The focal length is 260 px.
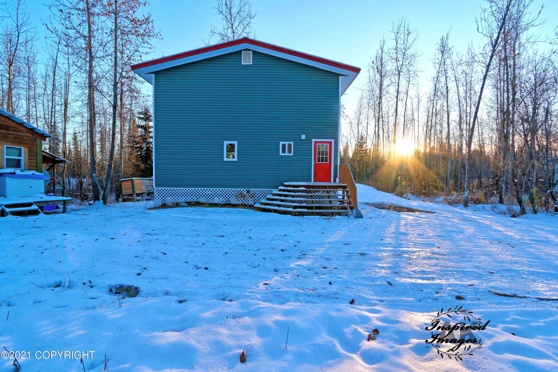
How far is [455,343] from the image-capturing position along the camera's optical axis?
6.89 ft

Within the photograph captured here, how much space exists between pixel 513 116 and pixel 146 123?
27.1 meters

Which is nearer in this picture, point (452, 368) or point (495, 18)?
point (452, 368)

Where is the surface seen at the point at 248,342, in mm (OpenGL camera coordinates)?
(-253, -1287, -2109)

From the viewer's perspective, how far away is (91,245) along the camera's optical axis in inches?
198

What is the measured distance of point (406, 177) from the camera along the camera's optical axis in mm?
23766

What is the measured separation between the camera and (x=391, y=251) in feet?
17.2

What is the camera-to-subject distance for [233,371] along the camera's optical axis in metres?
1.77

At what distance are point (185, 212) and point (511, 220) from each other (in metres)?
11.8

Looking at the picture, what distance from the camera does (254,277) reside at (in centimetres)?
373

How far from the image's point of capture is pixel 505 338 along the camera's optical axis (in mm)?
2150

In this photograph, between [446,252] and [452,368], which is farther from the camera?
[446,252]

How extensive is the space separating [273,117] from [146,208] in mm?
7144

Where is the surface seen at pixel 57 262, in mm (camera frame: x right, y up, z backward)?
(-3474, -1191, -4027)

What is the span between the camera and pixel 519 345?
2047 mm

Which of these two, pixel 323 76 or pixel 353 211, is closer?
pixel 353 211

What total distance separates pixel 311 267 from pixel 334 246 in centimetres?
144

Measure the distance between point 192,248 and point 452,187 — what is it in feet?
77.0

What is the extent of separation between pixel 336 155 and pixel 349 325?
10.5 meters

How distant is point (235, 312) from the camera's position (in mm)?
2596

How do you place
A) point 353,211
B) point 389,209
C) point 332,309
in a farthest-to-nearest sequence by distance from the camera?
1. point 389,209
2. point 353,211
3. point 332,309

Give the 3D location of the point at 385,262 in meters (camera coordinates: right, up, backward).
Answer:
(1.87, -1.34, -4.53)

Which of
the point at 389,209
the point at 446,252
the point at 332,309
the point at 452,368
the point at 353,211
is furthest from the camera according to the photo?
the point at 389,209
